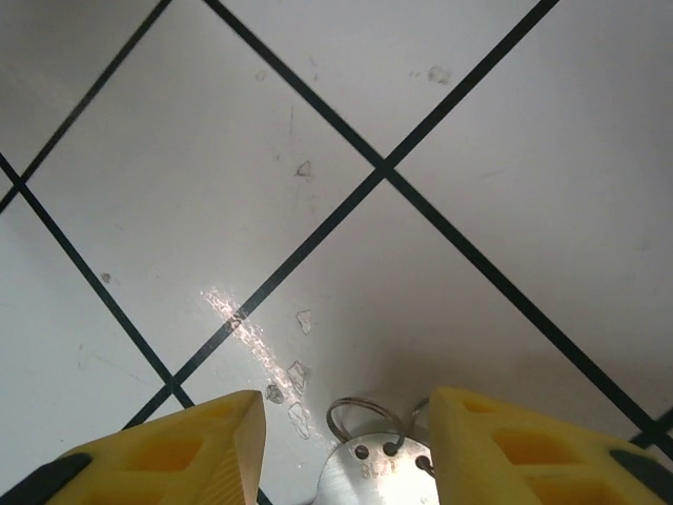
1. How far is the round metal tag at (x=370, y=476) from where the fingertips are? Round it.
Around 4 centimetres.
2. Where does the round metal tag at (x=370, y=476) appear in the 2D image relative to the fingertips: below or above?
The round metal tag at (x=370, y=476) appears below the fingertips in the 2D image.
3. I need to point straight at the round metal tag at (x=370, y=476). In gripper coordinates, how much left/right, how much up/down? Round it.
1 centimetre to the right and 4 centimetres down.
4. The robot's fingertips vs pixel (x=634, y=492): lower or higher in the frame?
In the frame, the robot's fingertips appear higher than pixel (x=634, y=492).
